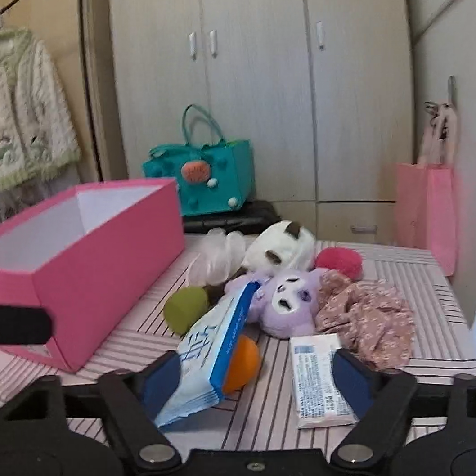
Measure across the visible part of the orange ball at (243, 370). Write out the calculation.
Real size ≈ 4.1 cm
Opposite edges: (237, 390), (253, 340)
Apparent size = sqrt((253 - 237)^2 + (390 - 340)^2) = 52 px
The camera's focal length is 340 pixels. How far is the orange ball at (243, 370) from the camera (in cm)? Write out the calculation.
Distance from the camera = focal length * real size / apparent size = 340 * 4.1 / 52 = 26.8 cm
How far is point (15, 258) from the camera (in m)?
0.388
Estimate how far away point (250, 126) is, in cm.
105.8
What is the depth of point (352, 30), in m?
0.846
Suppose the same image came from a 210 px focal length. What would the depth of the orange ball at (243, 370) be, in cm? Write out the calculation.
Distance from the camera = focal length * real size / apparent size = 210 * 4.1 / 52 = 16.6 cm
